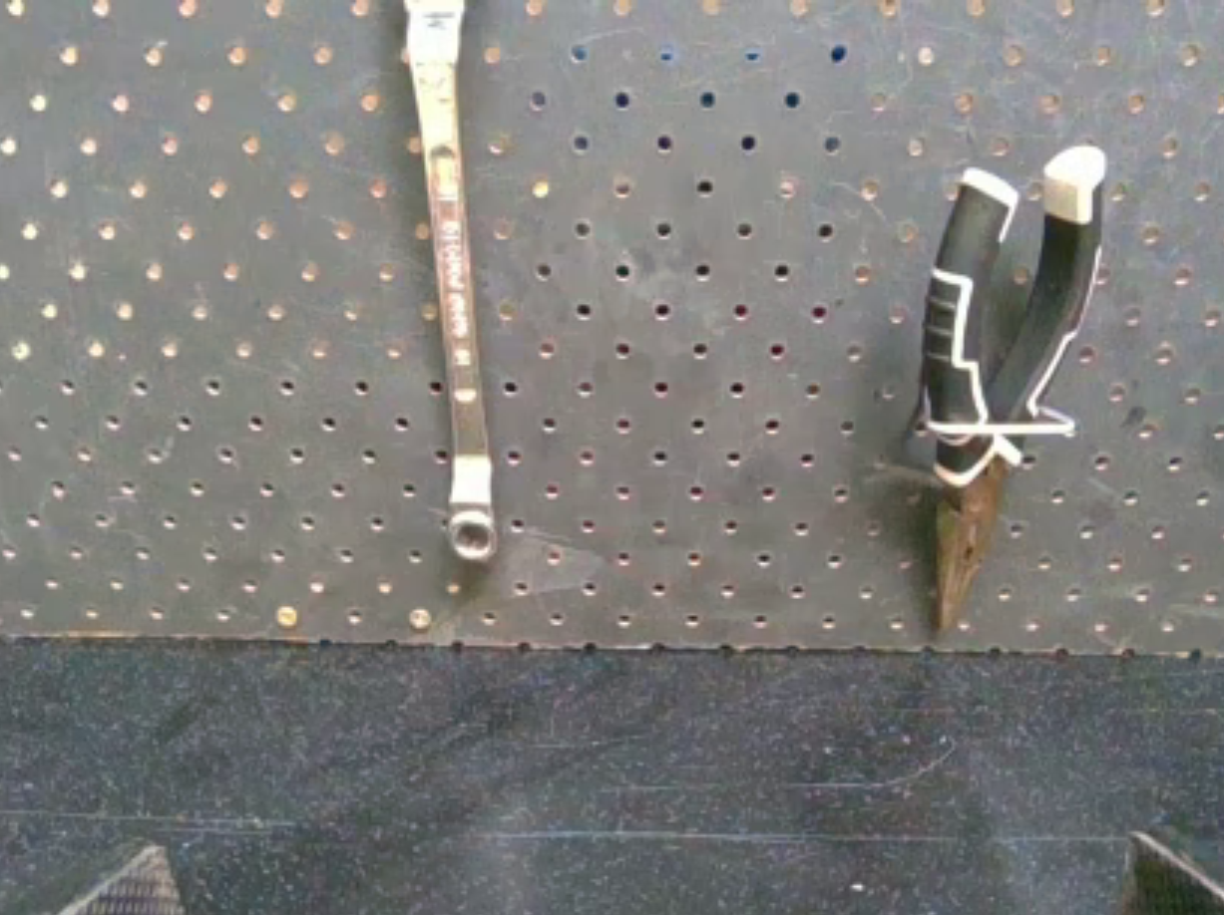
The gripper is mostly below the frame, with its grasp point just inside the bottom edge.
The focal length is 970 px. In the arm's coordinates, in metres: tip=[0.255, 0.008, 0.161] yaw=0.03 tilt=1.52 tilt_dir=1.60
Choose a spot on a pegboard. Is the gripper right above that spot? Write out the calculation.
Pegboard: at (46, 360)
Where the gripper would land: below the picture
Offset right in the picture ≈ -0.216 m
Offset up in the picture ≈ 0.244 m
Picture right, in the arm's axes = (cos(yaw), sin(yaw)) = (cos(0.03), sin(0.03)) = (1.000, 0.030)
Picture up, in the arm's axes = (-sin(yaw), cos(yaw)) = (-0.030, 1.000)
Move = offset right * picture right + offset up * picture up = -0.216 * (1.000, 0.030) + 0.244 * (-0.030, 1.000) = (-0.223, 0.238) m
Target = tip + move = (0.255, 0.008) + (-0.223, 0.238) = (0.032, 0.246) m
Length of the move = sqrt((-0.223)^2 + 0.238^2) = 0.326 m
Lined up (within 0.02 m)? 0.326 >= 0.02, so no
